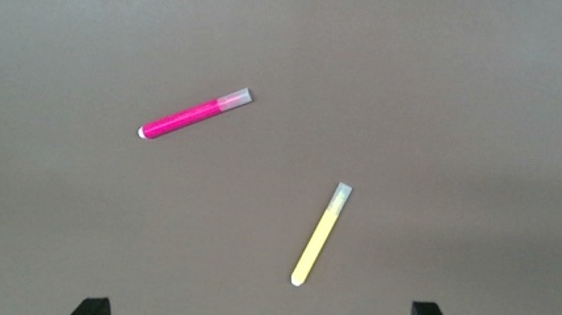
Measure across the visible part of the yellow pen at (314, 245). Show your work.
Actual size: about 13.4 cm
Opposite edges: (295, 285), (345, 184)
Size in the image = sqrt((345 - 295)^2 + (285 - 184)^2) = 113 px
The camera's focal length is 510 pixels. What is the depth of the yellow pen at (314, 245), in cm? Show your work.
Depth = focal length * actual size / size in the image = 510 * 13.4 / 113 = 60.5 cm
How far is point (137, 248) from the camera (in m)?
0.600
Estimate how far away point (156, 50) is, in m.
0.563
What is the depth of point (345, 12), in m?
0.546
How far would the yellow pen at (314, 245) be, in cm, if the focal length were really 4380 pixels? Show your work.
Depth = focal length * actual size / size in the image = 4380 * 13.4 / 113 = 519.4 cm
